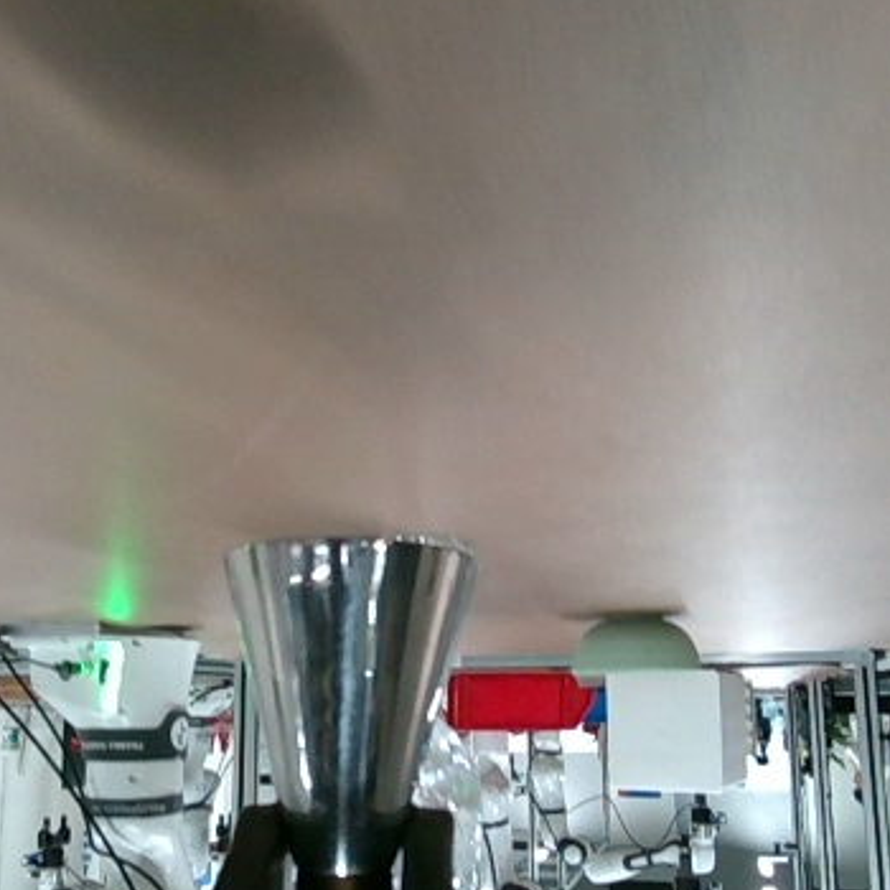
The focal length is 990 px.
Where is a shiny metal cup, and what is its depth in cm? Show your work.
Position in the image: (349, 621)
Edges: (350, 541), (359, 874)
Span in the image = √((359 - 350)² + (874 - 541)²) = 333 px
Real span ≈ 4.8 cm
Distance from the camera = focal length × real span / span in the image = 990 × 4.8 / 333 = 14.3 cm
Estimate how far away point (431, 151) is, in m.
0.16
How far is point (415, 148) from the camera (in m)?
0.16
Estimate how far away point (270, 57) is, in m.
0.13
